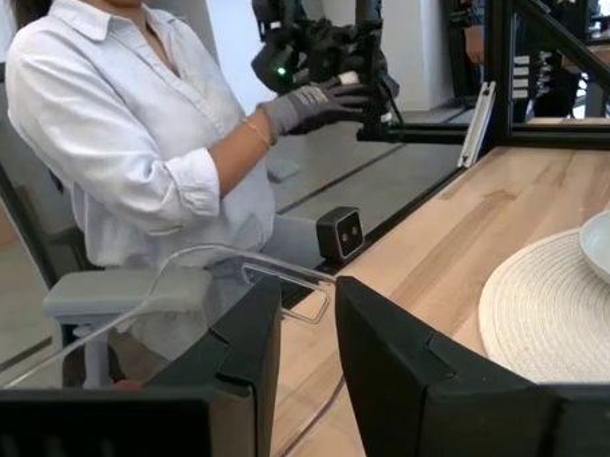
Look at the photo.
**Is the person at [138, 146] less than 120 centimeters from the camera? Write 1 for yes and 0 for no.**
1

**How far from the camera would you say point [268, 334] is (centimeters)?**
about 7.5 centimeters

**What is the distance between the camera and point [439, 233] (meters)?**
about 0.528 meters

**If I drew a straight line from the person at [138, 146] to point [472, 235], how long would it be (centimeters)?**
about 42.1 centimeters

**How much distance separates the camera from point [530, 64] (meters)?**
about 0.762 meters

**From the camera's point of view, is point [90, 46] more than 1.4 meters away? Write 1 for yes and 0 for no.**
0

